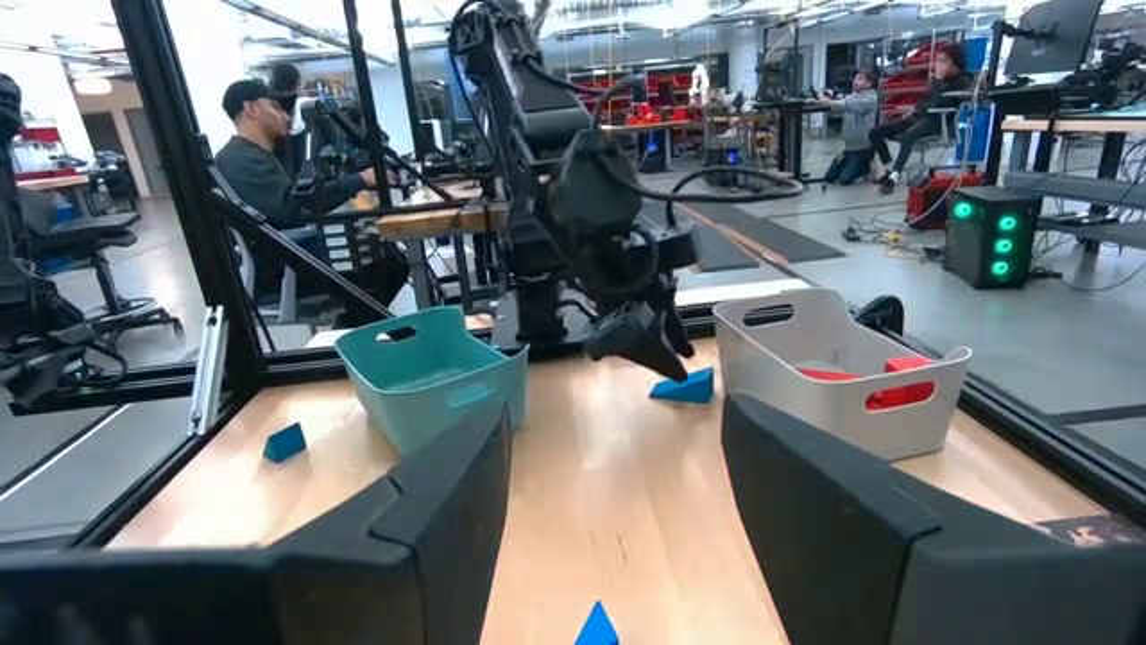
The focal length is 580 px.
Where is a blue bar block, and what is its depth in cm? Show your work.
Location: (693, 391)
Endpoints: (658, 385), (713, 385)
Size in the image = 713 - 658 = 55 px
True size ≈ 5.4 cm
Distance = focal length * true size / size in the image = 580 * 5.4 / 55 = 56.9 cm
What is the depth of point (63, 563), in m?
0.033
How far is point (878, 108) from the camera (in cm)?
501.6
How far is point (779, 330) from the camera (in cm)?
59.8
